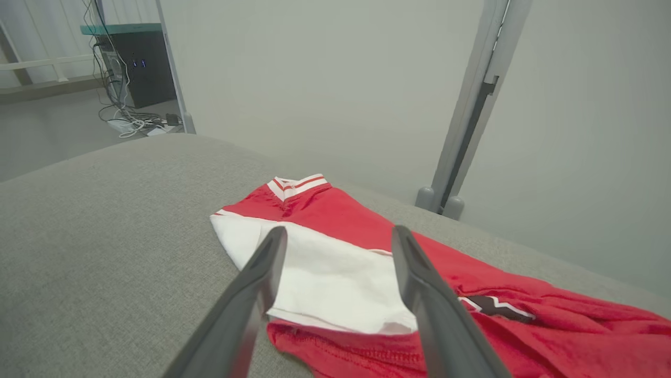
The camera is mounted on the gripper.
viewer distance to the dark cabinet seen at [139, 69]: 1.445 m
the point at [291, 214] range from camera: 0.268 m
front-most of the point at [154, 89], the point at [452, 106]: the point at [452, 106]
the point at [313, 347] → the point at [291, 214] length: 0.140 m
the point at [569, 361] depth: 0.154 m
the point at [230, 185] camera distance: 0.351 m
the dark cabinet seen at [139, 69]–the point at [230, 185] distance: 1.663 m
